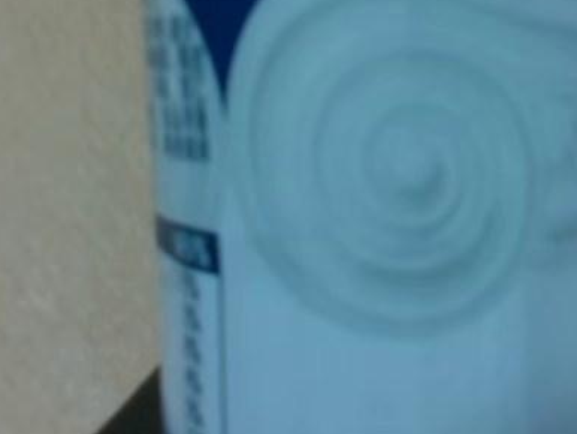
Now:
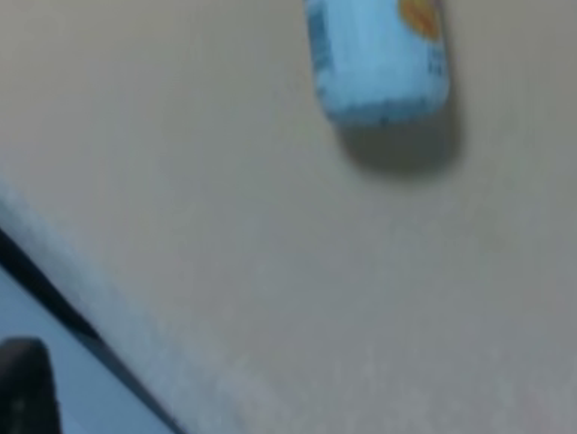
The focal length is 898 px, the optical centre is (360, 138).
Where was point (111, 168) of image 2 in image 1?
out of view
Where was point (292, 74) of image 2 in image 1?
out of view
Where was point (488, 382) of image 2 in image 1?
out of view
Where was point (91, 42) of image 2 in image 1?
out of view
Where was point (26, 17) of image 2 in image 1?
out of view
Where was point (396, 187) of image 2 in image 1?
out of view
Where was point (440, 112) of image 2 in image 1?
out of view
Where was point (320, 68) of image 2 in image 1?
out of view
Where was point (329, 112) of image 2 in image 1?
out of view
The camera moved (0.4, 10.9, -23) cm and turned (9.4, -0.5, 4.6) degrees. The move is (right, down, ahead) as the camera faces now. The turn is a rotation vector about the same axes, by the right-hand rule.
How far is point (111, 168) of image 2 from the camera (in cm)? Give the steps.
Same point in image 1: out of view, so can't triangulate
Depth ≈ 34.4 cm
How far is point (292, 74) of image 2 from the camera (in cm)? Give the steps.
Same point in image 1: out of view, so can't triangulate
Depth ≈ 34.9 cm
